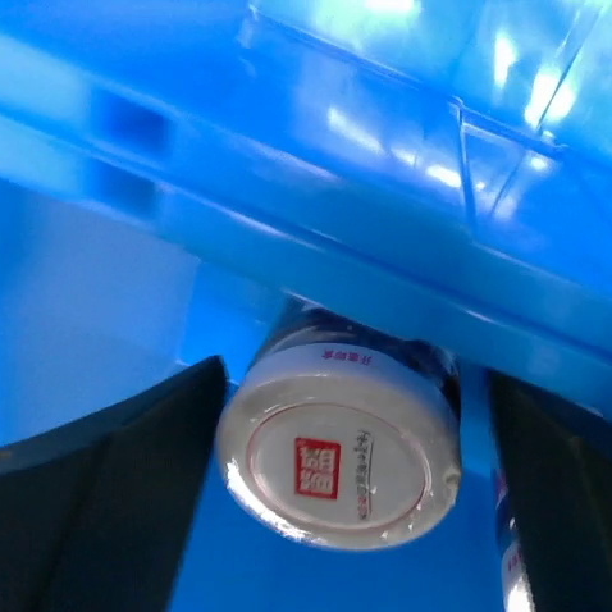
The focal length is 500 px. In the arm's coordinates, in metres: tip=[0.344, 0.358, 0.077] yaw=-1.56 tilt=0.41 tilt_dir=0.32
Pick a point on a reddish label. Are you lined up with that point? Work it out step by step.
Reddish label: at (316, 457)
Where the gripper would land: (356, 368)
Offset right in the picture ≈ -0.004 m
Offset up in the picture ≈ -0.004 m
Picture right, in the arm's axes = (cos(yaw), sin(yaw)) = (cos(-1.56), sin(-1.56)) = (0.011, -1.000)
Picture up, in the arm's axes = (-sin(yaw), cos(yaw)) = (1.000, 0.011)
Move = offset right * picture right + offset up * picture up = -0.004 * (0.011, -1.000) + (-0.004) * (1.000, 0.011) = (-0.004, 0.004) m
Goal = tip + move = (0.344, 0.358) + (-0.004, 0.004) = (0.340, 0.362) m
Length of the move = sqrt((-0.004)^2 + 0.004^2) = 0.006 m
Lined up (within 0.02 m)? 0.006 < 0.02, so yes
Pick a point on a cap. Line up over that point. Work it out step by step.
Cap: at (339, 442)
Where the gripper would land: (356, 368)
Offset right in the picture ≈ 0.002 m
Offset up in the picture ≈ 0.002 m
Picture right, in the arm's axes = (cos(yaw), sin(yaw)) = (cos(-1.56), sin(-1.56)) = (0.011, -1.000)
Picture up, in the arm's axes = (-sin(yaw), cos(yaw)) = (1.000, 0.011)
Move = offset right * picture right + offset up * picture up = 0.002 * (0.011, -1.000) + 0.002 * (1.000, 0.011) = (0.002, -0.002) m
Goal = tip + move = (0.344, 0.358) + (0.002, -0.002) = (0.346, 0.356) m
Length of the move = sqrt(0.002^2 + (-0.002)^2) = 0.003 m
Lined up to begin with (within 0.02 m)? 0.003 < 0.02, so yes
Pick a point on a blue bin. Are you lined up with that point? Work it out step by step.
Blue bin: at (135, 115)
Where the gripper would land: (356, 368)
Offset right in the picture ≈ -0.024 m
Offset up in the picture ≈ 0.076 m
Picture right, in the arm's axes = (cos(yaw), sin(yaw)) = (cos(-1.56), sin(-1.56)) = (0.011, -1.000)
Picture up, in the arm's axes = (-sin(yaw), cos(yaw)) = (1.000, 0.011)
Move = offset right * picture right + offset up * picture up = -0.024 * (0.011, -1.000) + 0.076 * (1.000, 0.011) = (0.076, 0.025) m
Goal = tip + move = (0.344, 0.358) + (0.076, 0.025) = (0.420, 0.383) m
Length of the move = sqrt(0.076^2 + 0.025^2) = 0.080 m
Lined up (within 0.02 m)? 0.080 >= 0.02, so no
